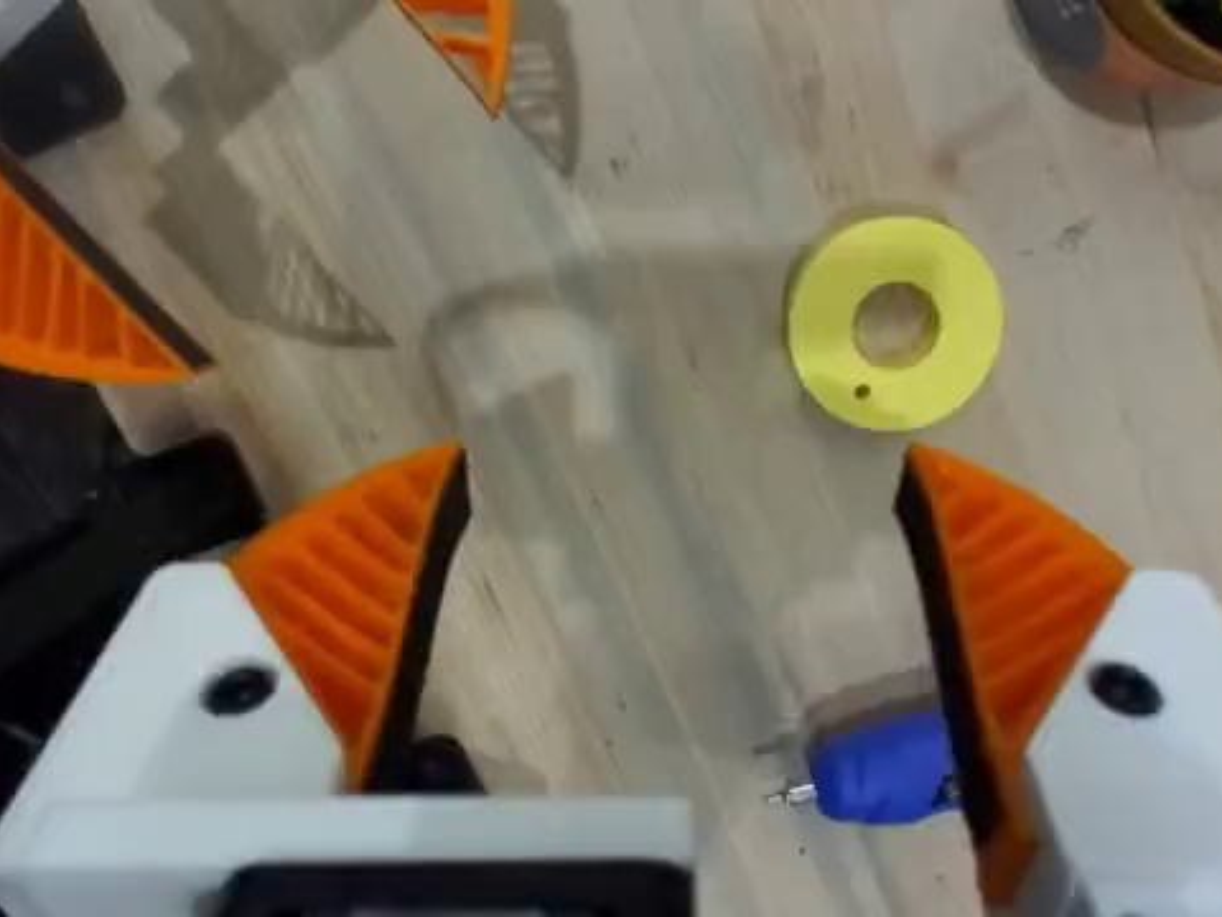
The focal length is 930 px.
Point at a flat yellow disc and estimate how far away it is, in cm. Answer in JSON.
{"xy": [894, 322], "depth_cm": 39.7}
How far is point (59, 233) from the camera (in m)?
0.217
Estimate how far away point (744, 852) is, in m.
0.455
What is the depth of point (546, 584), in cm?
42.1
